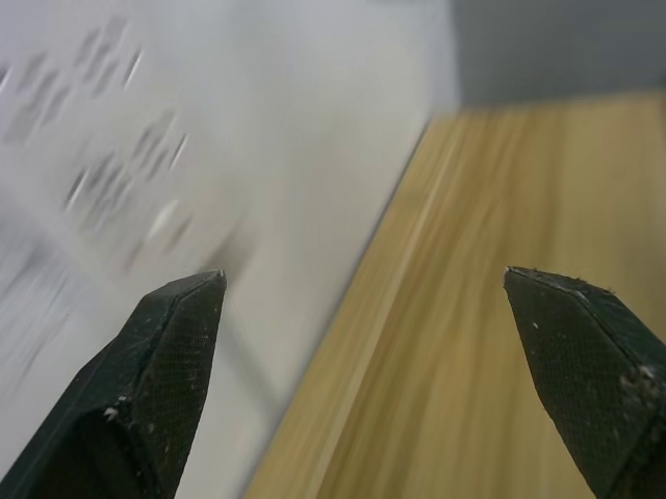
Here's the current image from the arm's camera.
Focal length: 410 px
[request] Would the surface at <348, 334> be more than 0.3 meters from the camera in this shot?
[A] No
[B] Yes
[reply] B
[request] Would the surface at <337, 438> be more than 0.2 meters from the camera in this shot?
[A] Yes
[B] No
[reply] A
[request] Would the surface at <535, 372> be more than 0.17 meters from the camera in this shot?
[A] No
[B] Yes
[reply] A
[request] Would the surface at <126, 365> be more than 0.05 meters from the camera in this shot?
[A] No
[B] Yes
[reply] B
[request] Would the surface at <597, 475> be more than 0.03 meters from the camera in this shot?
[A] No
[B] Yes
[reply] B
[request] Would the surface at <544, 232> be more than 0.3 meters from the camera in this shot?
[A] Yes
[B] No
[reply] A
